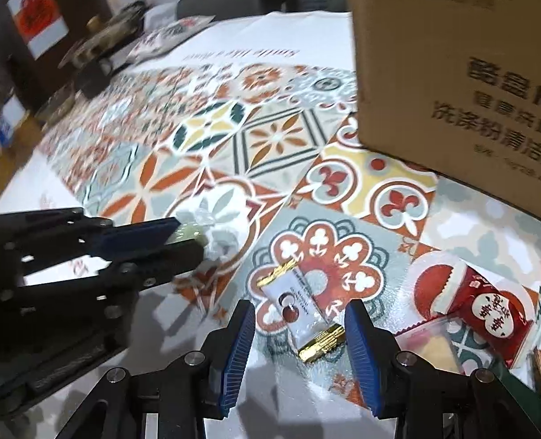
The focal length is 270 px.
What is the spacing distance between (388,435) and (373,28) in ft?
0.693

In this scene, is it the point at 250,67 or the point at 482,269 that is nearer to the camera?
the point at 482,269

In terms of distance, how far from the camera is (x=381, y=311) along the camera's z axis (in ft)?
0.434

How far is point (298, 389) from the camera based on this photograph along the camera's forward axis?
121 millimetres

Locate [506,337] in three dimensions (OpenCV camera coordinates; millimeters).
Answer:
(111, 56, 85)

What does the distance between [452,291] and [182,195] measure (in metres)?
0.209

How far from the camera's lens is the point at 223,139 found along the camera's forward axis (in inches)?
10.02

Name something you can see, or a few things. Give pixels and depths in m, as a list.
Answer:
- crinkly white packet (301,310): 0.134 m

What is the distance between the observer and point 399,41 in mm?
110

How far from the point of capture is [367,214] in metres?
0.168

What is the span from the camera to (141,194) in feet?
0.799

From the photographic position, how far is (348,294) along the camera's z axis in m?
0.143

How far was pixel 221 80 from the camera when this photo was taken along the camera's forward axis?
1.131 ft

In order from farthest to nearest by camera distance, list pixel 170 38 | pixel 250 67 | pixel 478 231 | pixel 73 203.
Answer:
1. pixel 170 38
2. pixel 250 67
3. pixel 73 203
4. pixel 478 231

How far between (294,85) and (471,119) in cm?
21.1

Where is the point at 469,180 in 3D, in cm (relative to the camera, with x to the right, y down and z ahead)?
(13.6, -2.9, 15.2)

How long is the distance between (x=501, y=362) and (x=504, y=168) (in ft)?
0.381

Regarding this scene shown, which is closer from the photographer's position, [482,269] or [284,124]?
[482,269]
